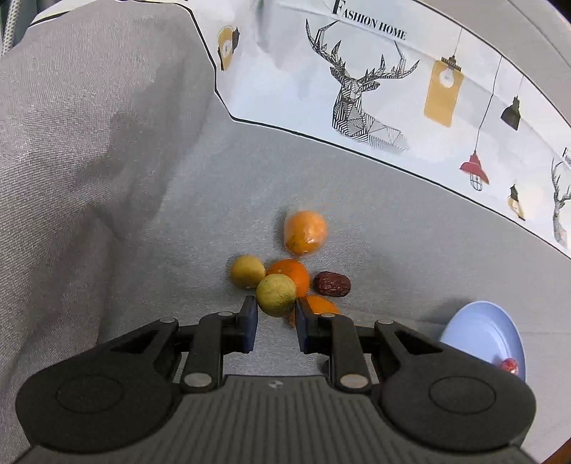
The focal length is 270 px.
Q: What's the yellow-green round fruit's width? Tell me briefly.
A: About 0.9in.
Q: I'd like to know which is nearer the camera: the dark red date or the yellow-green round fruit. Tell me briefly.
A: The yellow-green round fruit is nearer.
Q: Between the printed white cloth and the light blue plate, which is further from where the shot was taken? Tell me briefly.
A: Looks like the printed white cloth.
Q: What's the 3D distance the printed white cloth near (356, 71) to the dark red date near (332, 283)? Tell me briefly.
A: Somewhere around 13.1in.
